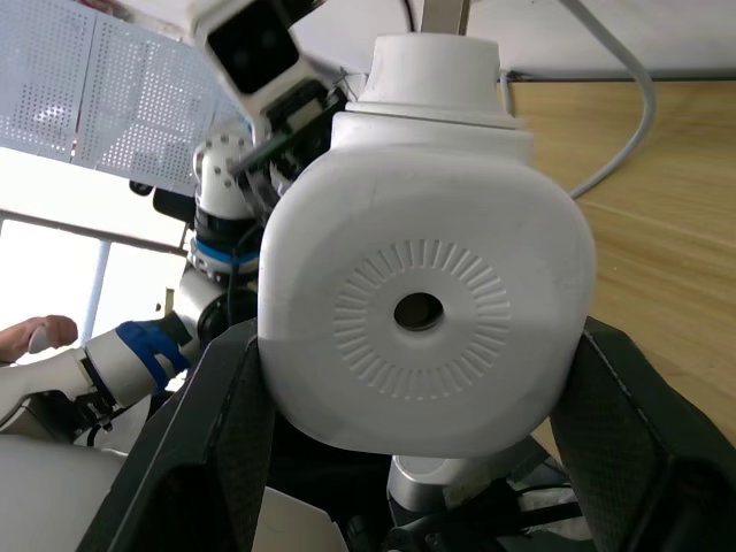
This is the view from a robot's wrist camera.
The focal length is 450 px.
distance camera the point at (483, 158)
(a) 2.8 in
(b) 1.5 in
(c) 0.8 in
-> (a) 2.8 in
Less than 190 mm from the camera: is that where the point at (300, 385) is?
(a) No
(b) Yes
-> (b) Yes
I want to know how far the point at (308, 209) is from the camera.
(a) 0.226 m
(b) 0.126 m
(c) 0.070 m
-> (c) 0.070 m
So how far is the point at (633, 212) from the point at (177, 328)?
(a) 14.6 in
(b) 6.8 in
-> (a) 14.6 in
